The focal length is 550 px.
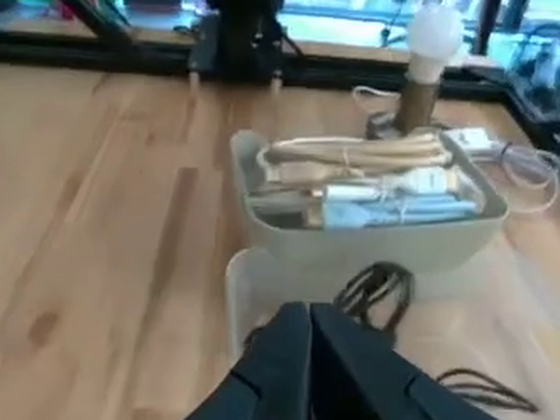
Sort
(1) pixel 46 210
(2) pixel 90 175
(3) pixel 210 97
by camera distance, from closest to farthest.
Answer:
(1) pixel 46 210 → (2) pixel 90 175 → (3) pixel 210 97

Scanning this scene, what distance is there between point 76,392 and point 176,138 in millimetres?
334

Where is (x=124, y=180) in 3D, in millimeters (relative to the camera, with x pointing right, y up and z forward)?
(-152, 29, 531)

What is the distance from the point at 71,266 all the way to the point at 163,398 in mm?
147

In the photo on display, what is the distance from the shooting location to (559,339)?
41.5 cm

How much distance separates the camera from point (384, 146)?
38.0cm

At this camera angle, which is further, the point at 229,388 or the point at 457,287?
the point at 457,287

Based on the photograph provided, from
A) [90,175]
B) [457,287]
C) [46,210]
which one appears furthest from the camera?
[90,175]

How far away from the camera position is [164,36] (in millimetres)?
818

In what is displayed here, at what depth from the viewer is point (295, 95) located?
0.724 m

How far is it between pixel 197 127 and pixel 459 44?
0.294 metres

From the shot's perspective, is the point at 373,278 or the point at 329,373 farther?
the point at 373,278

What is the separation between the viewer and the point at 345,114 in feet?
2.284

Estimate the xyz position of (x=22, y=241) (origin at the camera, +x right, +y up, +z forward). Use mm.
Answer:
(-213, -26, 445)

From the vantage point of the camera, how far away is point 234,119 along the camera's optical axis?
65.5 centimetres

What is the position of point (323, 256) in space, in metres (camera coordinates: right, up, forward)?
(0.029, -0.032, 0.374)

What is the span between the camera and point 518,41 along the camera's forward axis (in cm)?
315.7

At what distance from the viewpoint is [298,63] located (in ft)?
2.524

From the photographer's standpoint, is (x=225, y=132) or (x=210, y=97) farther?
(x=210, y=97)

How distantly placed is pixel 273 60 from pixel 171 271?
1.301 feet

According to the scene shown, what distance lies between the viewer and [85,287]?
410mm

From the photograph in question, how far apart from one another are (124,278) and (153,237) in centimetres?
5.4

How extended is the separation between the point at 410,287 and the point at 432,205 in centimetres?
5.6
